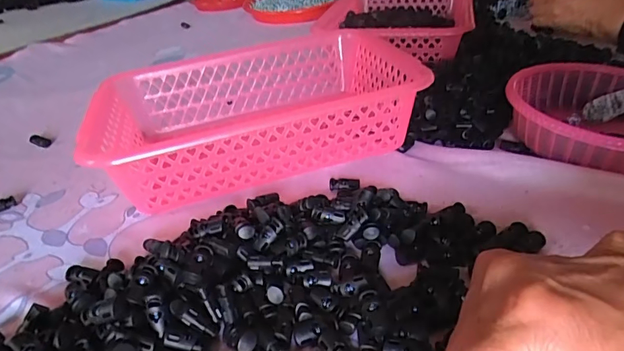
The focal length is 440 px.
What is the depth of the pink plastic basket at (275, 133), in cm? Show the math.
Edges: (74, 158), (430, 70)
Actual span ~ 38.4 cm
Span in pixels = sqrt((430 - 74)**2 + (158 - 70)**2) = 367 px
Depth = focal length * actual span / span in pixels = 440 * 38.4 / 367 = 46.0 cm
